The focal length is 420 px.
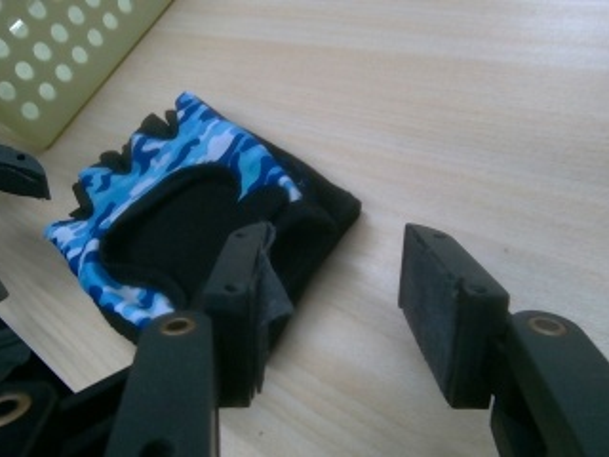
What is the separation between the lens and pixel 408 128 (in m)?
0.17

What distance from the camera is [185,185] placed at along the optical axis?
15.9 centimetres

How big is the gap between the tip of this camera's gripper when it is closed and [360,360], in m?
0.04

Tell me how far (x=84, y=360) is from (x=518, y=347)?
0.16m

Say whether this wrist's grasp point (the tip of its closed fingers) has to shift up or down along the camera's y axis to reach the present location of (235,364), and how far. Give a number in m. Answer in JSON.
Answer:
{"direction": "down", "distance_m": 0.017}

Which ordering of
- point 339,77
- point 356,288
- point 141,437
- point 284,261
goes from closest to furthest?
1. point 141,437
2. point 284,261
3. point 356,288
4. point 339,77

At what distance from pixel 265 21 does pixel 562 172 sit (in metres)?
0.18

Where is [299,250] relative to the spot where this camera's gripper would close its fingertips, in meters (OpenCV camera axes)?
(-0.008, 0.000, 0.010)

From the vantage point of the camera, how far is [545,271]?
0.408 feet

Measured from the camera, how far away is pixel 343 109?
0.18 m

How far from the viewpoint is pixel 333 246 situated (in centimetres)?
14.6

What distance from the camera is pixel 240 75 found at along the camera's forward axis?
221 millimetres

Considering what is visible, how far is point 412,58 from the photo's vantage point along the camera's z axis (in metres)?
0.18

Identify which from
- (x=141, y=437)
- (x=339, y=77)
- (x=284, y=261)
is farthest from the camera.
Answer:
(x=339, y=77)

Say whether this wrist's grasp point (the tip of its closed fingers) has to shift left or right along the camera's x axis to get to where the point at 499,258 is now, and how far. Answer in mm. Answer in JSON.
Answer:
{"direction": "right", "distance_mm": 54}

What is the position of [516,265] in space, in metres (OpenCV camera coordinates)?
(0.065, 0.011, 0.128)

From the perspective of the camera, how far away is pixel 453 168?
151 millimetres

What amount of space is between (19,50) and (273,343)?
215 millimetres

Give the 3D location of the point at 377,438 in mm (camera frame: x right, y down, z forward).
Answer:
(21, 60, 118)

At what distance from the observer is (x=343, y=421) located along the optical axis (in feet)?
0.40

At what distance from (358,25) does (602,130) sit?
12.1 cm

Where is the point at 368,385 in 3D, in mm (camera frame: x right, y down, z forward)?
(19, 48, 126)

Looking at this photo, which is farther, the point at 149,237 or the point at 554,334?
the point at 149,237

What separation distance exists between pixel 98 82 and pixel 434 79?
8.26 inches

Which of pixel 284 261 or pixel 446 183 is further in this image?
pixel 446 183

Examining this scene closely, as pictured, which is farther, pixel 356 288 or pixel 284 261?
pixel 356 288

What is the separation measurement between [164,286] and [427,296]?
0.07m
